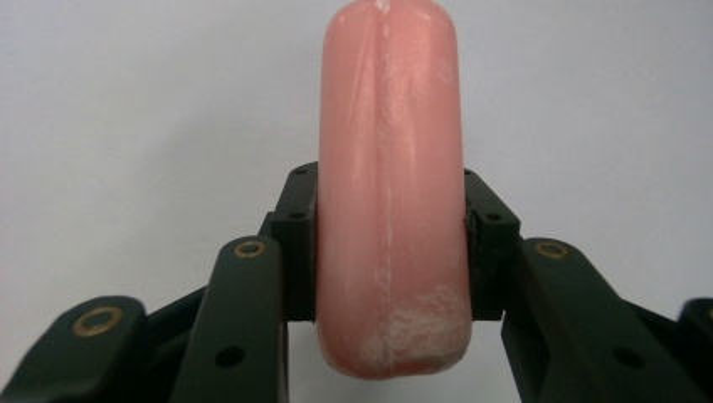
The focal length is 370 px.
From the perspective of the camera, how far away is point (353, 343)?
0.07 meters

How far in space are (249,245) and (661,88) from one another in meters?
0.22

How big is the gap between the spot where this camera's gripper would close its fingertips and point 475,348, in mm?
74

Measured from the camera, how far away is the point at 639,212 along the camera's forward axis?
0.17m

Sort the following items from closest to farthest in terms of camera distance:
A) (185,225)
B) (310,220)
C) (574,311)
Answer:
(574,311), (310,220), (185,225)

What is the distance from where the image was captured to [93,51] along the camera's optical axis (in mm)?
163

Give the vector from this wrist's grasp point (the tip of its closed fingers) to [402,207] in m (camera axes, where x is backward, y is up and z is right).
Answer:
(0.037, 0.006, 0.000)

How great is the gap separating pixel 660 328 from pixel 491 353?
0.302 feet

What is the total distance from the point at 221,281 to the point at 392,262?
3.3 centimetres

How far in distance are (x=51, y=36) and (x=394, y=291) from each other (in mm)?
194

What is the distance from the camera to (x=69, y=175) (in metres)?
0.15

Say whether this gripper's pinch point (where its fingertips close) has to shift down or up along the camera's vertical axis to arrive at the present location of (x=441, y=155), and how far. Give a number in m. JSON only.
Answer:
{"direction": "up", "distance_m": 0.018}

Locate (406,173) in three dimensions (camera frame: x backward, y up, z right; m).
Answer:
(-0.078, 0.006, 0.010)

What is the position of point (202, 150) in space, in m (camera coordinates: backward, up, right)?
(-0.157, 0.022, -0.066)

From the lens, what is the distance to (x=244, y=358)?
5.1 centimetres

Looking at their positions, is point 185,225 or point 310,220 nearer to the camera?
point 310,220

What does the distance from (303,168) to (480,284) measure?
59 millimetres

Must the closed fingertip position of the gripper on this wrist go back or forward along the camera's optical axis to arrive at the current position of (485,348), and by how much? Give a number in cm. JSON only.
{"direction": "forward", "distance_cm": 3.5}

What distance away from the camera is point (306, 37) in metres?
0.17

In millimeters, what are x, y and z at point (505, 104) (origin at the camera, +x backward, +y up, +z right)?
(-176, 47, 72)

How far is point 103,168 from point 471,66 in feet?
0.57

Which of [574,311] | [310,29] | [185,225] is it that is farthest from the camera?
[310,29]

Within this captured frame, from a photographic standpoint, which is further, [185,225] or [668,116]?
[668,116]

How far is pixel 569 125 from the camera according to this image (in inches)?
6.99

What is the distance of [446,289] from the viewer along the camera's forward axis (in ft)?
0.24

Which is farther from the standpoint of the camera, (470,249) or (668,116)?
(668,116)

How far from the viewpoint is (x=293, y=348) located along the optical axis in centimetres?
14.1
